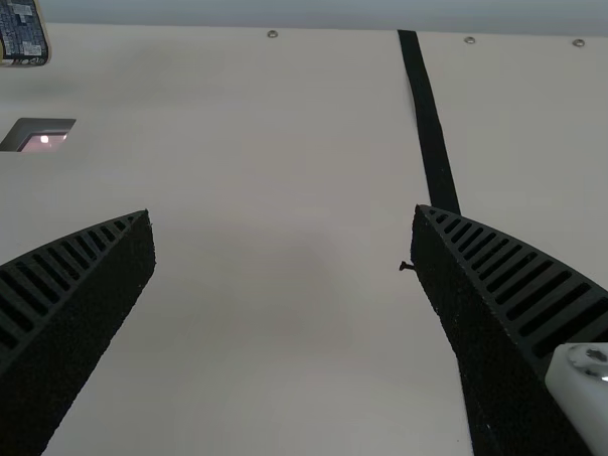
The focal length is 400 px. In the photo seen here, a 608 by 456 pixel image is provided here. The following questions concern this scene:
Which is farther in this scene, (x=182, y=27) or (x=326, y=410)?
(x=182, y=27)

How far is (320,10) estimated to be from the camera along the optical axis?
0.544m

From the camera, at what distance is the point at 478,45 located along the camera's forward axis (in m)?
0.505

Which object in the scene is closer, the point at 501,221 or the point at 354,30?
the point at 501,221

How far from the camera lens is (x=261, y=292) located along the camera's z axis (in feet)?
0.990

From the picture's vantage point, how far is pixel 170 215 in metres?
0.344

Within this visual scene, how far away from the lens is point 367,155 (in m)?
0.388

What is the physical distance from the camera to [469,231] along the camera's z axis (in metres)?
0.101

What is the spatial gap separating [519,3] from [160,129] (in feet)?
1.632

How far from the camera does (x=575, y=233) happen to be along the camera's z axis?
1.095ft

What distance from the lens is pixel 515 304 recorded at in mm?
76

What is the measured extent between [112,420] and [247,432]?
8.6 centimetres

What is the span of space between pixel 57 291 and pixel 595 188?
0.431 meters

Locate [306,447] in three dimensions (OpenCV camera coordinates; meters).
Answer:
(0.002, 0.134, 0.241)

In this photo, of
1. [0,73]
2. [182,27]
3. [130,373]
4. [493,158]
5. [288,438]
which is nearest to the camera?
[288,438]

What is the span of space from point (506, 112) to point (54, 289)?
1.514 ft

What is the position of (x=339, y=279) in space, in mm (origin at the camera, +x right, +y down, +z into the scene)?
(28, 40, 308)

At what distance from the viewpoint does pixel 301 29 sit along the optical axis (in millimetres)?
527

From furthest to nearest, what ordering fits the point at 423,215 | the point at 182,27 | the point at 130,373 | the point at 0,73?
the point at 182,27, the point at 0,73, the point at 130,373, the point at 423,215

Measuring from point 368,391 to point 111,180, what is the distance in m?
0.290

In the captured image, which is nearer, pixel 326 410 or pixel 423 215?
pixel 423 215

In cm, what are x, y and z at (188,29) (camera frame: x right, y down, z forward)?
(-15.6, -26.8, 52.8)

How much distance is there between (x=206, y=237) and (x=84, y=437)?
0.523ft
